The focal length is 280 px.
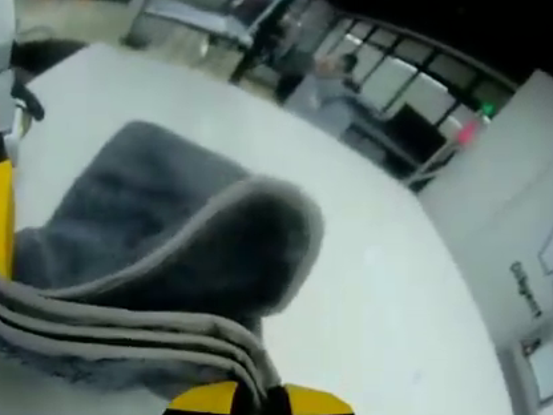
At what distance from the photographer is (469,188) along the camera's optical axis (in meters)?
2.306

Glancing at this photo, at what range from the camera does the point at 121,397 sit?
4.85 inches

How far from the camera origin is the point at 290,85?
11.604 ft

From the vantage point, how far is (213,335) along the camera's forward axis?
0.109 meters

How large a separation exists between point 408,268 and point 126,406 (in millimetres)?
549

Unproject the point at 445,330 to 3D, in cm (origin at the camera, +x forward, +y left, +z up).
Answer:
(45.8, -35.2, -23.0)

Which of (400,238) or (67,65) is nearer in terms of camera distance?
(67,65)

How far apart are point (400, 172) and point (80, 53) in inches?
111.14

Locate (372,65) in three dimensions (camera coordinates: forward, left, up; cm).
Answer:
(473.4, -186.6, 278.3)

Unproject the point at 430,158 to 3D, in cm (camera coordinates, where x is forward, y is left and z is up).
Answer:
(266.3, -162.6, 57.2)

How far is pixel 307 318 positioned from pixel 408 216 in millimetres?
674

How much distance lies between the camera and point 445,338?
43.4cm

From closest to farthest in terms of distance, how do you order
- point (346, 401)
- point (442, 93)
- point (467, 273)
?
1. point (346, 401)
2. point (467, 273)
3. point (442, 93)

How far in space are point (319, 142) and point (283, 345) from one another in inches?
24.26

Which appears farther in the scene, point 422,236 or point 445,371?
point 422,236

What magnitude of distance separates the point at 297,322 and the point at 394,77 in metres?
5.201

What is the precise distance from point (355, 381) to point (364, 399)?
0.92 inches

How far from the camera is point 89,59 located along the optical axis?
1.390 feet

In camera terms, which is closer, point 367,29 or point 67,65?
point 67,65

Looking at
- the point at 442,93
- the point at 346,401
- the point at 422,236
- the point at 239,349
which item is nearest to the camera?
the point at 239,349

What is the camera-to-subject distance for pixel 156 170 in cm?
25.1

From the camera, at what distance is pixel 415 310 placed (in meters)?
0.426

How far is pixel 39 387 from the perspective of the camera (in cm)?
9.3
